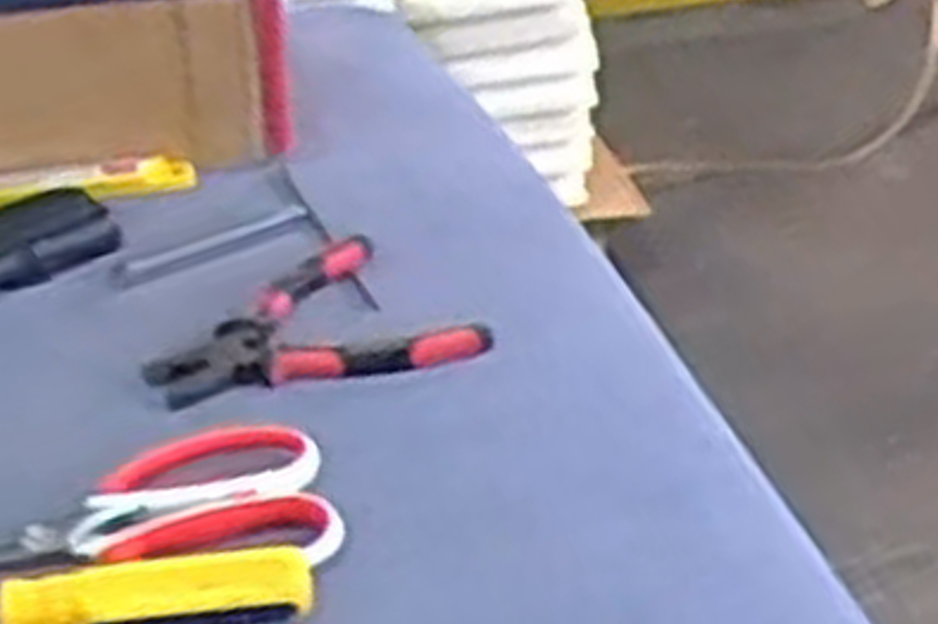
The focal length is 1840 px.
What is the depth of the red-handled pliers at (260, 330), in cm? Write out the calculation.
Opposite edges: (145, 380), (486, 325)
Physical span parallel to the image plane ≈ 16.7 cm
Span in the image = √((486 - 145)² + (380 - 325)²) = 345 px
Distance from the camera = focal length × physical span / span in the image = 1840 × 16.7 / 345 = 89.1 cm
